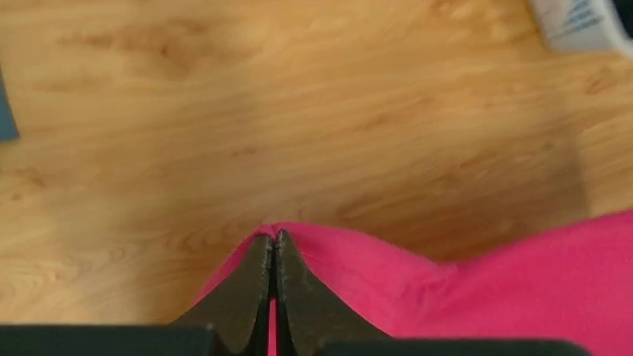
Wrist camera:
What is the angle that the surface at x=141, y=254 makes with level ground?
0°
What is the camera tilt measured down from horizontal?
68°
